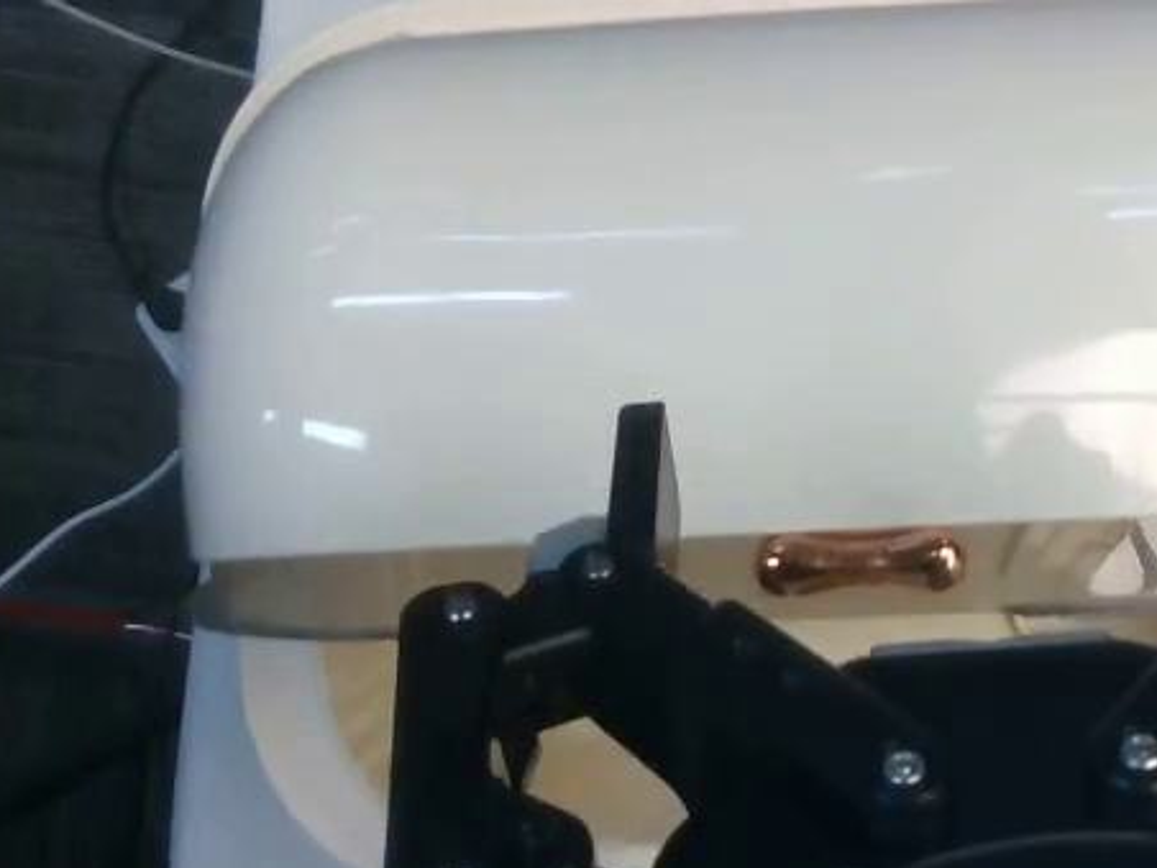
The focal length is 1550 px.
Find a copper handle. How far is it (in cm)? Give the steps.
Location: (856, 562)
Endpoints: (756, 565), (963, 558)
Apparent size = sqrt((963 - 756)^2 + (565 - 558)^2) = 207 px
Physical size: about 4.2 cm
Depth = focal length * physical size / apparent size = 1550 * 4.2 / 207 = 31.4 cm
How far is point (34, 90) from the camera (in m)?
1.387
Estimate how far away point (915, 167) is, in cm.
33.8
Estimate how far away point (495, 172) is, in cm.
34.2
